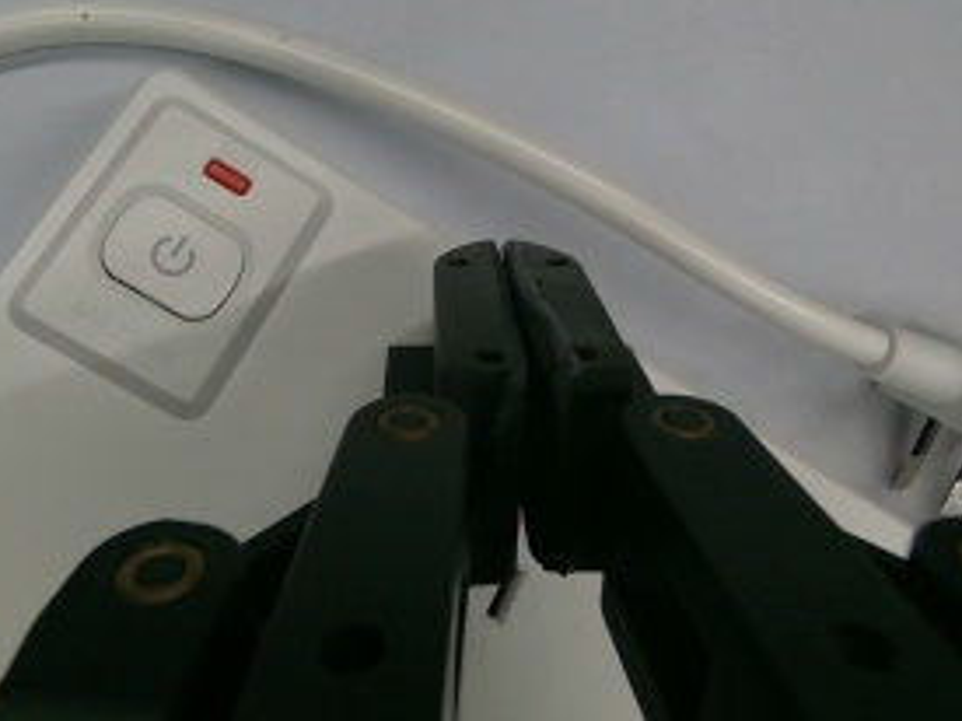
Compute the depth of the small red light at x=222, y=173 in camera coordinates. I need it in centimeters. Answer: Roughly 10.8 cm.
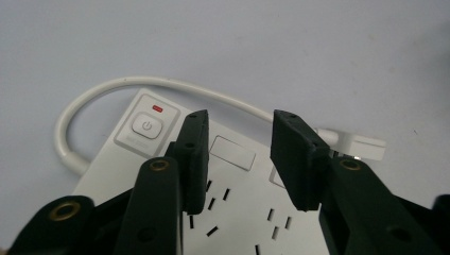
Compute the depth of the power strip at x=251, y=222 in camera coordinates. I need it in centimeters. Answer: Roughly 14.4 cm.
